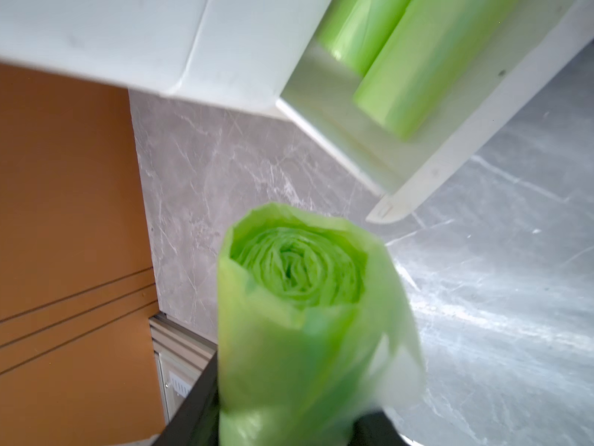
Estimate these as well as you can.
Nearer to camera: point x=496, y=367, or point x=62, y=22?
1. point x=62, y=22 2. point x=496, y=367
1
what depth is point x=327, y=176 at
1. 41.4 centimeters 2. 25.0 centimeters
2
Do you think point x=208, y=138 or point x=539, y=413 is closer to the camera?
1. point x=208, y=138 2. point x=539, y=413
2
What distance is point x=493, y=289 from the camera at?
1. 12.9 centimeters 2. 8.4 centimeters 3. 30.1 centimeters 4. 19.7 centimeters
4
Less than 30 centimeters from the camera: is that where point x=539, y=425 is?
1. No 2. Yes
2
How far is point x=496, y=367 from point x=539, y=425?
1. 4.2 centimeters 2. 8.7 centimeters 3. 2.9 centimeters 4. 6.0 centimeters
1
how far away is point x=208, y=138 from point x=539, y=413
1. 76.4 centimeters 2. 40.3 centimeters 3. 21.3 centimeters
2
